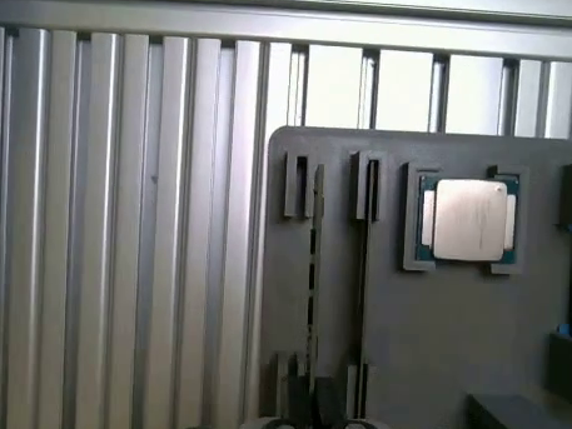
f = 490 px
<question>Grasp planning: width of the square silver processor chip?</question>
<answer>Approximately 3.8 centimetres</answer>
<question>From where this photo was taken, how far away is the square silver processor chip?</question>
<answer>Approximately 25.6 centimetres</answer>
